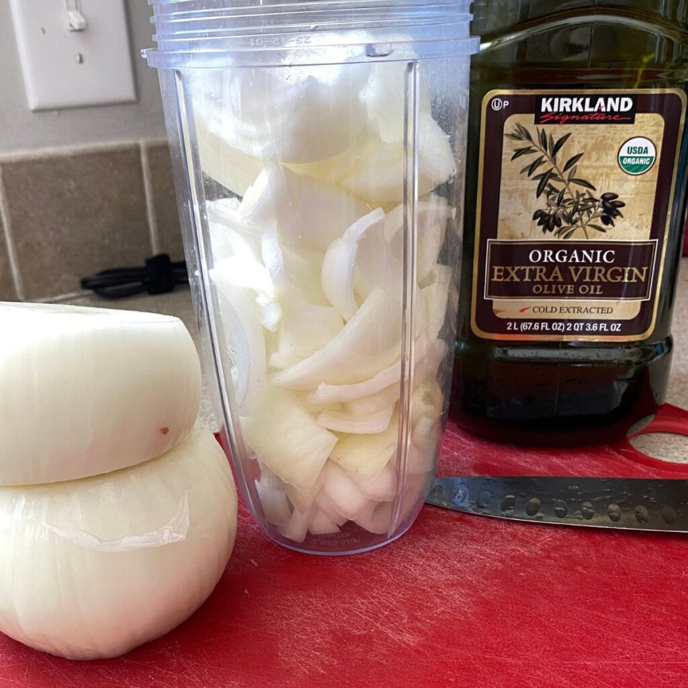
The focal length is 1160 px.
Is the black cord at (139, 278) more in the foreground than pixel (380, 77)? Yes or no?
no
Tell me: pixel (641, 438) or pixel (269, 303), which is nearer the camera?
pixel (269, 303)
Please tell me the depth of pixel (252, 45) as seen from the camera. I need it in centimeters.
about 43.4 cm
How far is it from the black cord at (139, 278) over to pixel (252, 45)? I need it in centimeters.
about 33.8 cm
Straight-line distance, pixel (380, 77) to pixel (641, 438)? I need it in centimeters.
about 23.3 cm
